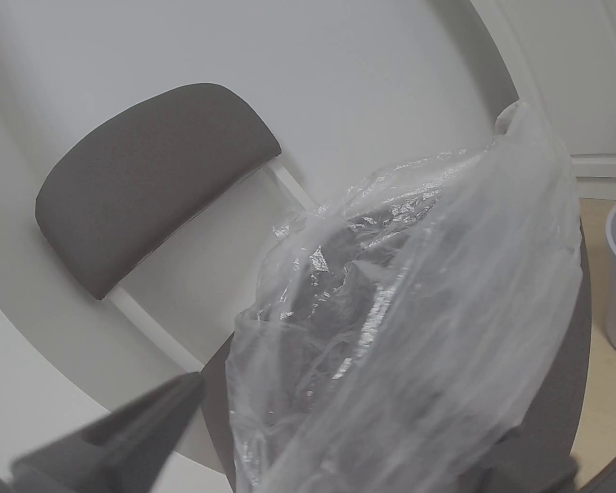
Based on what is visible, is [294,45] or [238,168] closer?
[238,168]

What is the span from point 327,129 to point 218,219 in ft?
1.018

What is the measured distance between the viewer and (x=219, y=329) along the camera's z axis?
1.541 ft

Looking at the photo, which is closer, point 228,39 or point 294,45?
point 228,39

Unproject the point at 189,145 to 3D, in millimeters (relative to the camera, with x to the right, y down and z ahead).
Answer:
(-176, -153, 331)

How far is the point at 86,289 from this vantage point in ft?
0.808

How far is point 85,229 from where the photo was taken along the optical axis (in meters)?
0.243

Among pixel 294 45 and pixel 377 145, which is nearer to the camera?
pixel 294 45

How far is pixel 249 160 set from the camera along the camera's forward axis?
1.258 feet

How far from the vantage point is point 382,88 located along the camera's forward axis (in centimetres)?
57.5

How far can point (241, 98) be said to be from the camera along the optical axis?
15.78 inches

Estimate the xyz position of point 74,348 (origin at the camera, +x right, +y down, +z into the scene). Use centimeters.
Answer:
(-23.7, 10.4, 17.5)

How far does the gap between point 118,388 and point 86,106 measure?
48.8cm

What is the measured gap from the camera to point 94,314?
24.3cm

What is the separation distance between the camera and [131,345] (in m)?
0.268

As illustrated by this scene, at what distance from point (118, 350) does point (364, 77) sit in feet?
2.442

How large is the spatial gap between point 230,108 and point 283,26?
294 millimetres

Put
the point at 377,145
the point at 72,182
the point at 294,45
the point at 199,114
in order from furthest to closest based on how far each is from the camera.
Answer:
the point at 377,145 → the point at 294,45 → the point at 199,114 → the point at 72,182

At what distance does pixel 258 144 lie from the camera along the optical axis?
393mm

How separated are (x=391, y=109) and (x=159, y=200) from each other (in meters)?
0.598

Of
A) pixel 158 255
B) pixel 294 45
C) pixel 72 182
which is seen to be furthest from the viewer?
pixel 294 45

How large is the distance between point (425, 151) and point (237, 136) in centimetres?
54.5

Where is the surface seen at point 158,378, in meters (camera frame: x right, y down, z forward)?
(-0.200, 0.177, 0.270)
